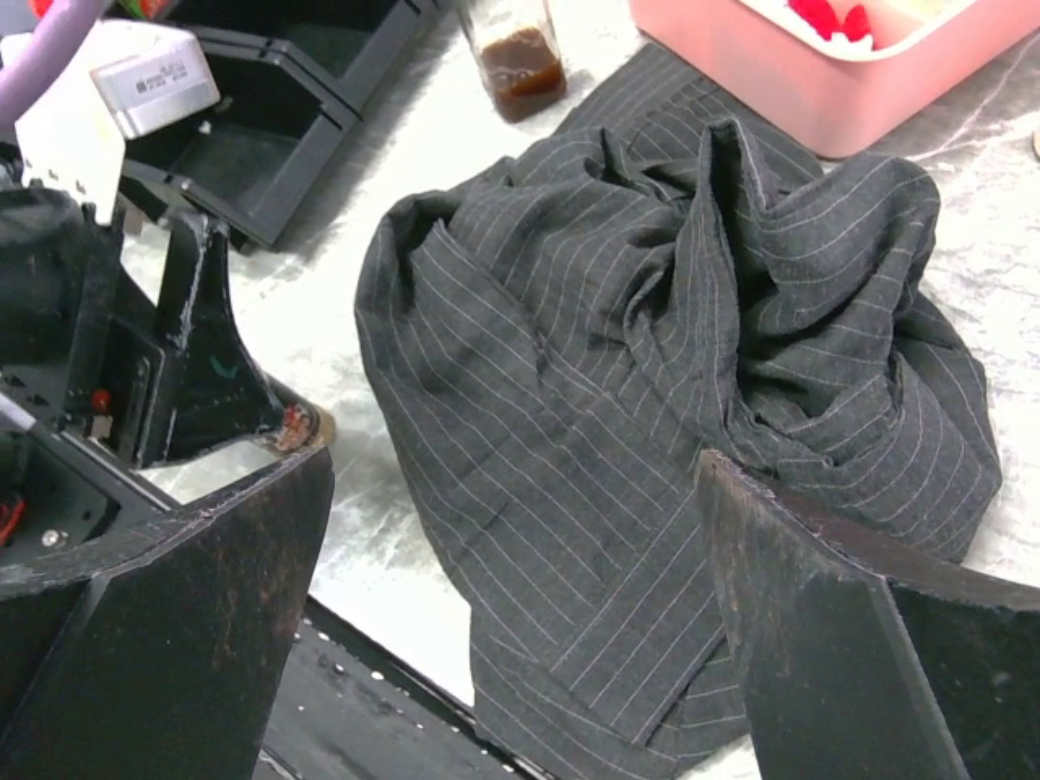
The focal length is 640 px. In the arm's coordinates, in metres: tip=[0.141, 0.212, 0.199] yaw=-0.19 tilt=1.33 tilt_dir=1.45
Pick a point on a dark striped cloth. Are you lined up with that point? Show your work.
Dark striped cloth: at (655, 288)
Spot straight below the gripper: (617, 574)
Offset right in the image ≈ 0.030 m
Offset up in the image ≈ 0.135 m
Image right, in the arm's axes = (cos(yaw), sin(yaw)) = (cos(-0.19), sin(-0.19)) = (0.982, -0.189)
Image up, in the arm's axes = (-sin(yaw), cos(yaw)) = (0.189, 0.982)
Move = offset right × image right + offset up × image up = 0.030 × (0.982, -0.189) + 0.135 × (0.189, 0.982) = (0.055, 0.127) m
New position = tip + move = (0.141, 0.212) + (0.055, 0.127) = (0.196, 0.339) m
Length of the move = √(0.055² + 0.127²) = 0.138 m
Lined up (within 0.02 m)? 0.138 ≥ 0.02, so no
